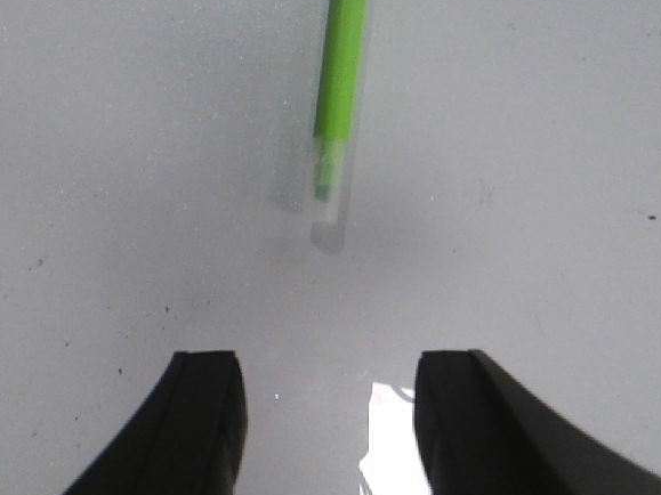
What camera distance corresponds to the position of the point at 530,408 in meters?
0.089

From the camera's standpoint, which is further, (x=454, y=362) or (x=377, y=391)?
(x=377, y=391)

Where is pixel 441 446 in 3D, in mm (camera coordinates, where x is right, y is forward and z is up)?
(18, 91, -32)

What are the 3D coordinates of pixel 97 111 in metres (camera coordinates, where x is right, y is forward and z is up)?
(-0.106, 0.254, 0.062)

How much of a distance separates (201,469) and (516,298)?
0.654 feet

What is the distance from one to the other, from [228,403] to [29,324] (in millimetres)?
193

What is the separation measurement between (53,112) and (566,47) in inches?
9.16

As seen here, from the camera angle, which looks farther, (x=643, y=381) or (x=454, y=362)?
(x=643, y=381)

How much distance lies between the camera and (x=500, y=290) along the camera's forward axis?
9.89 inches

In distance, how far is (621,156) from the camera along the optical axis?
253 millimetres

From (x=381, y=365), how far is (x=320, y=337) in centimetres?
3.0

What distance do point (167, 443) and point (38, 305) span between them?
198 mm

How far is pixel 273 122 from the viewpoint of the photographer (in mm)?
254

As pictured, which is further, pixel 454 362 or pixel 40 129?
pixel 40 129

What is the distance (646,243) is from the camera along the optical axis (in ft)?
0.825

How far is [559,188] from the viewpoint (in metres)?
0.252

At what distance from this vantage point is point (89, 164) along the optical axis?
25.3cm

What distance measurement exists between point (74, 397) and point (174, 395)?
0.597 ft

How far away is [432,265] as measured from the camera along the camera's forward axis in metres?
0.252

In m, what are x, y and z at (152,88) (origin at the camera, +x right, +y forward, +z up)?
(-0.081, 0.254, 0.072)

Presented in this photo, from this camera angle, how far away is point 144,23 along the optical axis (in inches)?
10.05
